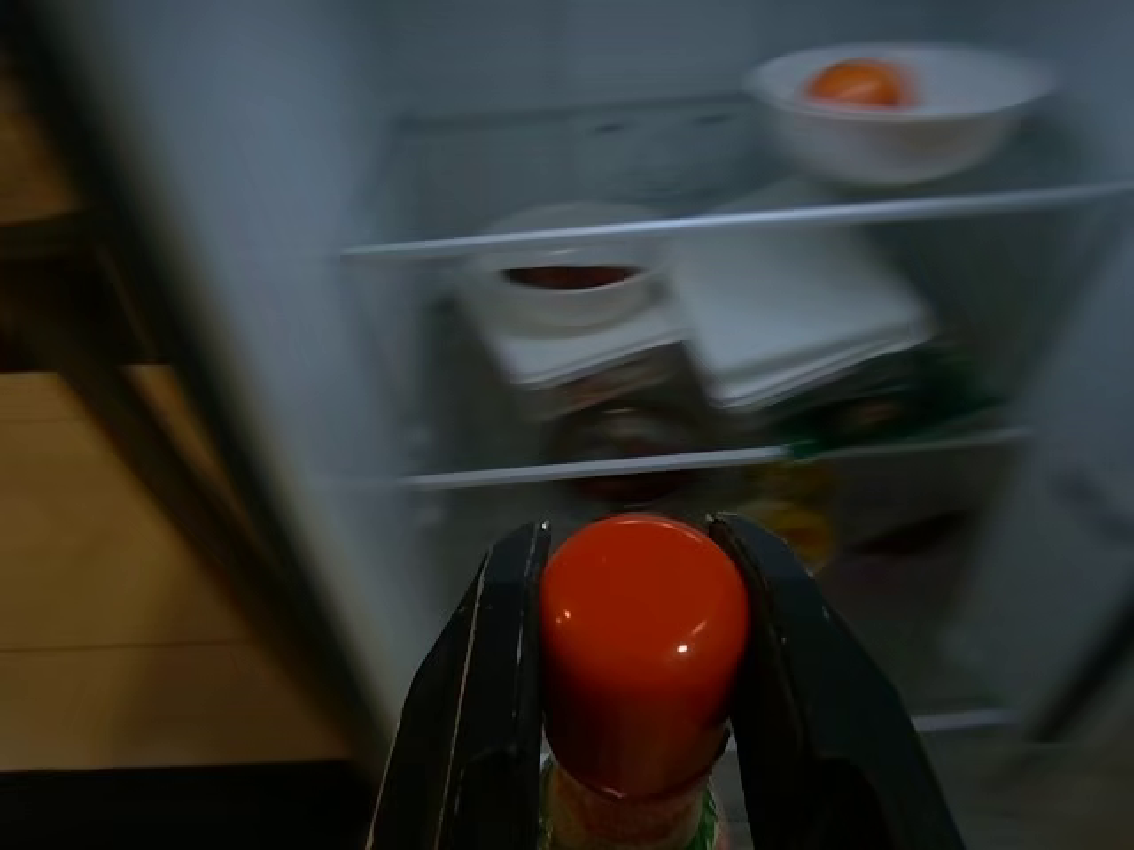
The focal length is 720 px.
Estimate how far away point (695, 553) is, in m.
0.085
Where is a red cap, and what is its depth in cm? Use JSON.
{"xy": [644, 601], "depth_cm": 7.9}
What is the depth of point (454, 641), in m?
0.076
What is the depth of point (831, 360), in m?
0.509
